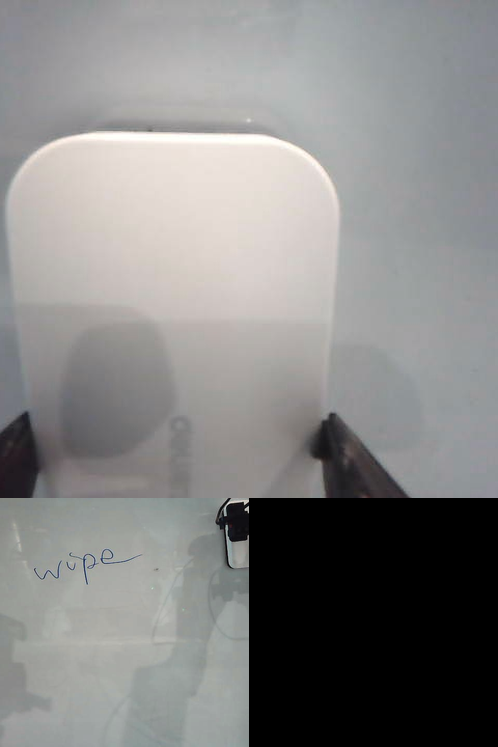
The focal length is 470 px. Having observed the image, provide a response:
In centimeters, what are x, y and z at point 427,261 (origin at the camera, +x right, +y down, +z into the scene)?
(4.8, 0.3, 13.0)

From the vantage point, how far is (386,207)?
12.5 centimetres

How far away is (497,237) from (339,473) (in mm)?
76

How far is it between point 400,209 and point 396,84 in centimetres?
3.1

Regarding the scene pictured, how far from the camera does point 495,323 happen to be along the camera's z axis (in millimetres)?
138

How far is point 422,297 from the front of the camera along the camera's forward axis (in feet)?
0.437

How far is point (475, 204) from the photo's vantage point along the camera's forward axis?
0.416 feet

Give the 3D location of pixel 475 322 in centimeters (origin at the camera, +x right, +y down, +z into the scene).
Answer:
(6.4, 2.1, 13.7)

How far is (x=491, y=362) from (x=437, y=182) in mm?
57

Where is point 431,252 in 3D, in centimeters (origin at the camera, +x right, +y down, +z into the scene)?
(4.9, 0.1, 13.0)

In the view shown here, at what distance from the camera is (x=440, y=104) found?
0.388 ft

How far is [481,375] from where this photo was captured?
142 millimetres

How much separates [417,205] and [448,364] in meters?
0.049

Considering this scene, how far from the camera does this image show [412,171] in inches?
4.83

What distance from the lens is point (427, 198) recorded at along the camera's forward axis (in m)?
0.125

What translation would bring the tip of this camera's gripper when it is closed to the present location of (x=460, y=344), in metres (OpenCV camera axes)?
(0.074, -0.010, 0.043)

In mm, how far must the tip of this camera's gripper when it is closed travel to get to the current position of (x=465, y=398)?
92

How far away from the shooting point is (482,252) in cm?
13.1
